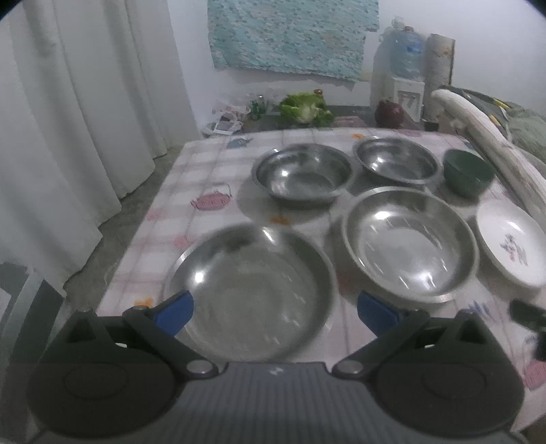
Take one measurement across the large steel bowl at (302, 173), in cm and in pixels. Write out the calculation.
Real span: about 16.4 cm
Edges: (252, 174), (356, 174)
Apparent span = 356 - 252 = 104 px
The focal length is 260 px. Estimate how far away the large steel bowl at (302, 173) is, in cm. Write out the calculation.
Depth = focal length * real span / apparent span = 260 * 16.4 / 104 = 41.0 cm
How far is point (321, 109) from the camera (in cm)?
71.1
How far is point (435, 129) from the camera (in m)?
0.854
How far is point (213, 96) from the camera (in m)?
1.880
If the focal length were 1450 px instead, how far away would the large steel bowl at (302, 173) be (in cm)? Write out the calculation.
Depth = focal length * real span / apparent span = 1450 * 16.4 / 104 = 228.7 cm
